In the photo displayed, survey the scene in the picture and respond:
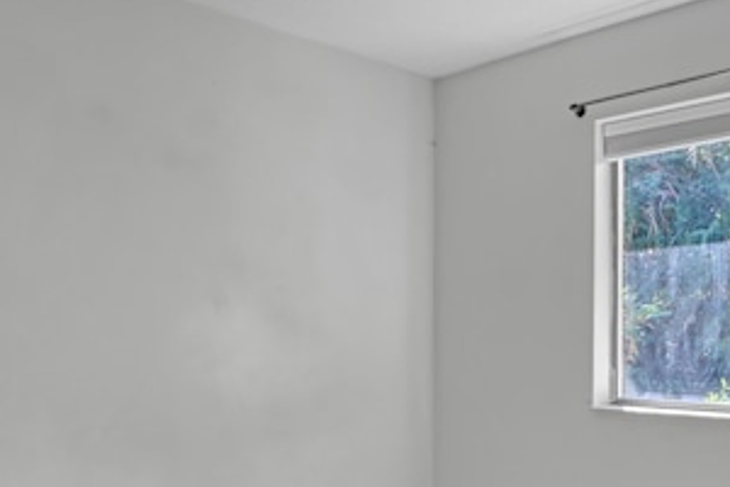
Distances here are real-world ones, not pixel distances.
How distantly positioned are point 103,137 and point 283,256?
857 millimetres

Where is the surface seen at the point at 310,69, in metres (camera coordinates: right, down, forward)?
(-0.22, -0.76, 3.91)

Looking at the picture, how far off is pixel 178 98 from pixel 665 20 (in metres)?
1.94

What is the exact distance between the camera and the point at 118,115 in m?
3.35

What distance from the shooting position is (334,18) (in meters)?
3.63

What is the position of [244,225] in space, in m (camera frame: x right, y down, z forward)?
(-0.48, -0.07, 3.65)

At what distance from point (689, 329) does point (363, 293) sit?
1497 mm

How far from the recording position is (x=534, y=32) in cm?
369

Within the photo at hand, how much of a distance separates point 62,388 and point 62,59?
3.77 feet

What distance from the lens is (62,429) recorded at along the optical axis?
10.2ft

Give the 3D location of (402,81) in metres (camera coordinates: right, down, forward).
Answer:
(0.20, -0.78, 4.28)

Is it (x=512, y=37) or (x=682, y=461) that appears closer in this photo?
(x=682, y=461)

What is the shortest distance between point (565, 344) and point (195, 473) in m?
1.62

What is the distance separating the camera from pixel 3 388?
2993 millimetres

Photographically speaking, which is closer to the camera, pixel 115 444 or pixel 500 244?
pixel 115 444

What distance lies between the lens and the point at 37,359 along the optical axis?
3.08 m

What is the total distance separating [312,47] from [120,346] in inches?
61.5

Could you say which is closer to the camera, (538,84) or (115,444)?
(115,444)

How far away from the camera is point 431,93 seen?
4.39 metres

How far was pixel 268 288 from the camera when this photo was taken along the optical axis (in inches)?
145

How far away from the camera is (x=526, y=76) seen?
3.92 m
